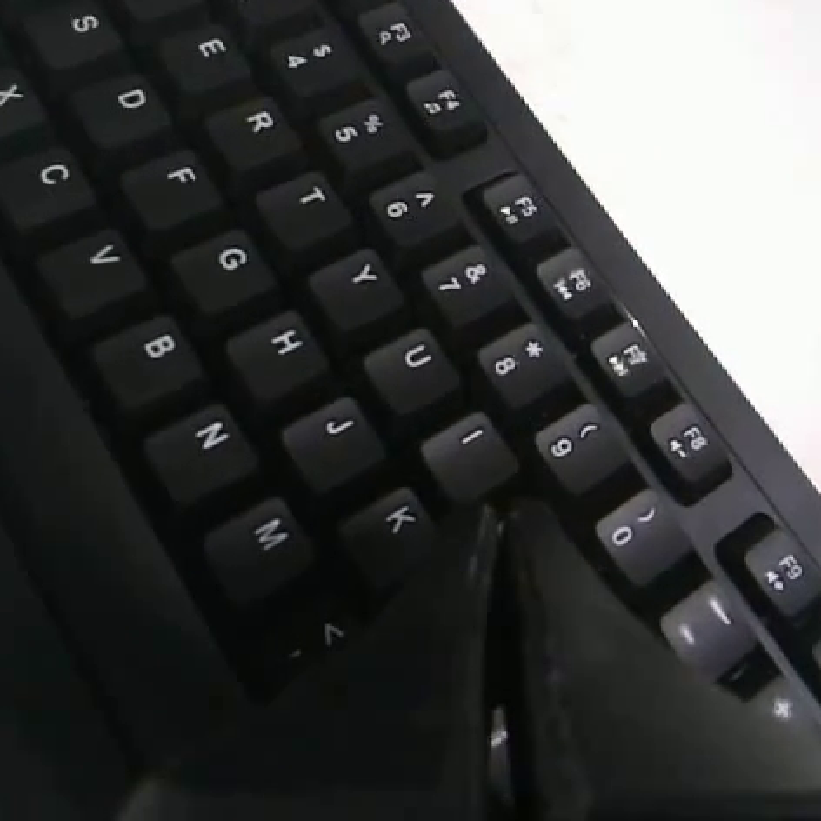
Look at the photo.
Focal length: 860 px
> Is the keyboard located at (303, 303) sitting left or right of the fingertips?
Left, no doubt.
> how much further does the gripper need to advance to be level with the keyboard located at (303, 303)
It's 5.2 centimeters.
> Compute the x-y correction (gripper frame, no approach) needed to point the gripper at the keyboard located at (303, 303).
Shift 3.5 centimeters left and 2.9 centimeters up.
